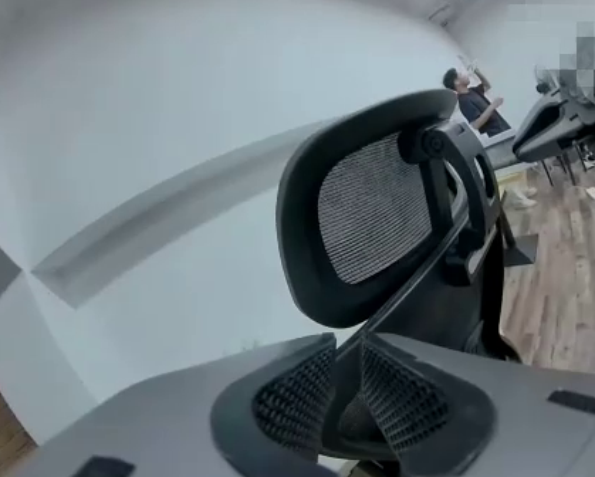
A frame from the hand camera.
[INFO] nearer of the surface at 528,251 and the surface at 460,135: surface at 460,135
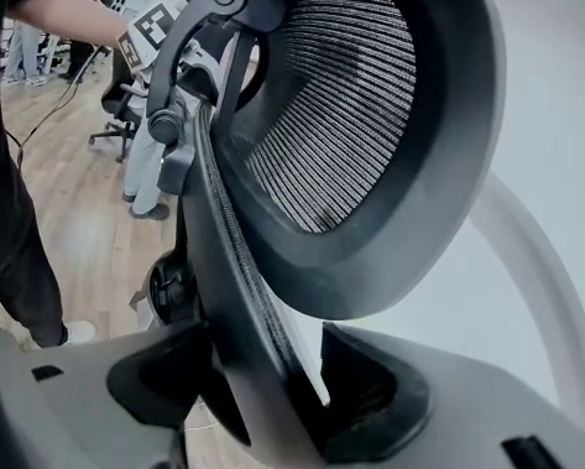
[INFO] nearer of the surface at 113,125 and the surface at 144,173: surface at 144,173
